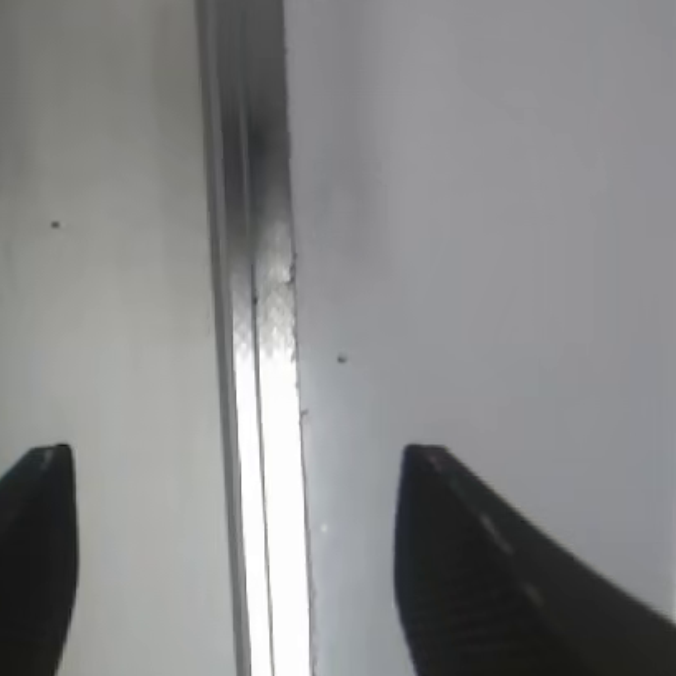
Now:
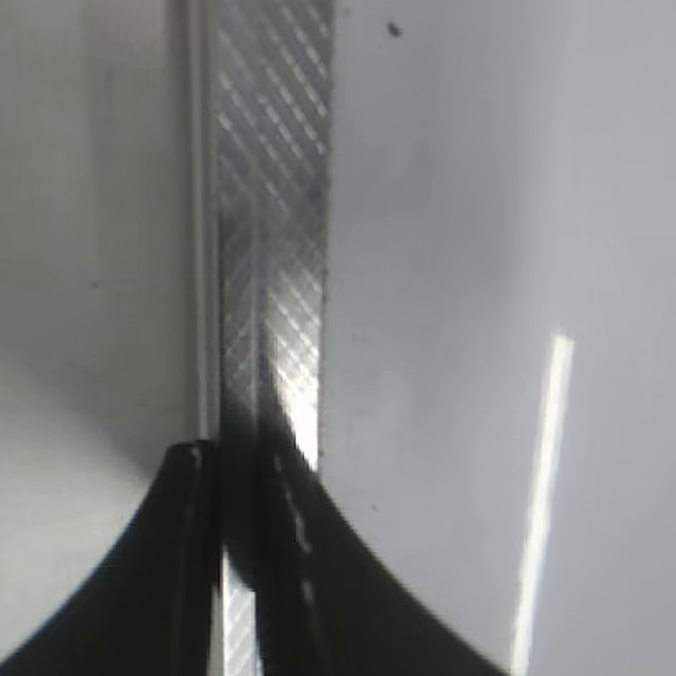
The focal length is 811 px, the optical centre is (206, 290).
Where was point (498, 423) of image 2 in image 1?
[414, 250]
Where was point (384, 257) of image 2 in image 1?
[326, 134]
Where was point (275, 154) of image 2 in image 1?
[253, 68]
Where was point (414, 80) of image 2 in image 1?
[333, 25]
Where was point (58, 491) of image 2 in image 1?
[136, 285]
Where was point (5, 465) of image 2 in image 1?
[105, 265]
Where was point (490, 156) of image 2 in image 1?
[386, 70]
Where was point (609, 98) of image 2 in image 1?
[458, 34]
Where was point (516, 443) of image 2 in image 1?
[429, 265]
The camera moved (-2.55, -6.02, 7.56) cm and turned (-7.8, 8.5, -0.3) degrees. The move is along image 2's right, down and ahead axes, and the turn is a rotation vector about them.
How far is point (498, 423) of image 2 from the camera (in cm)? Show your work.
In image 1: (414, 250)
Lens distortion: small
With the camera's turn undone = (414, 250) rotated by (7.8, -8.5, 0.3) degrees = (292, 141)
Shift in y = 141 - 423 = -282 px
Pixels from centre = 141 - 290 = -149 px
Depth = (focal length * move down - pixels from centre * move ahead) / shift = (811 * (-6.02) - (-149) * 7.56) / (-282) = (-4882.22 - (-1126.44)) / (-282) = -3755.78 / (-282) = 13.3 cm
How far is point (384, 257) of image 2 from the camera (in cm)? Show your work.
In image 1: (326, 134)
Lens distortion: small
With the camera's turn undone = (326, 134) rotated by (7.8, -8.5, 0.3) degrees = (208, 18)
Shift in y = 18 - 257 = -239 px
Pixels from centre = 18 - 290 = -272 px
Depth = (focal length * move down - pixels from centre * move ahead) / shift = (811 * (-6.02) - (-272) * 7.56) / (-239) = (-4882.22 - (-2056.32)) / (-239) = -2825.9 / (-239) = 11.8 cm
